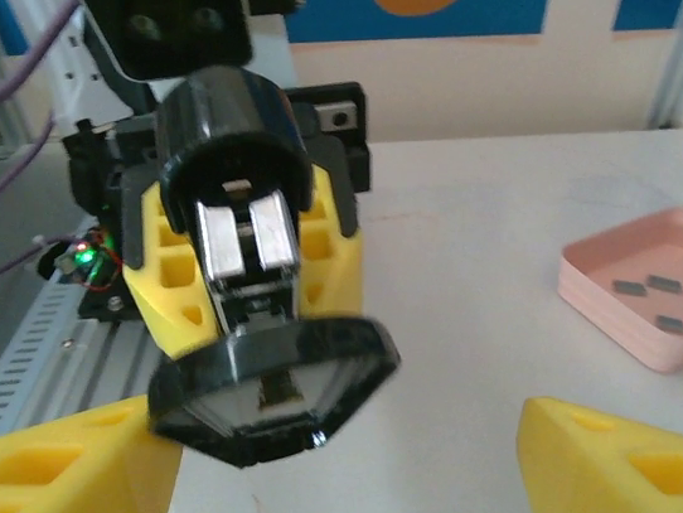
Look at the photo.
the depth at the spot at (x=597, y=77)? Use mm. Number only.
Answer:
767
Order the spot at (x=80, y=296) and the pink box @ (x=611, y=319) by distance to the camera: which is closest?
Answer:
pink box @ (x=611, y=319)
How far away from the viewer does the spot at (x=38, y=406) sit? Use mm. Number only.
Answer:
373
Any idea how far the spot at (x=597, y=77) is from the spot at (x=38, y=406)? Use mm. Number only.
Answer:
844
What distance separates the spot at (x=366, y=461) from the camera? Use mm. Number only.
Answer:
332
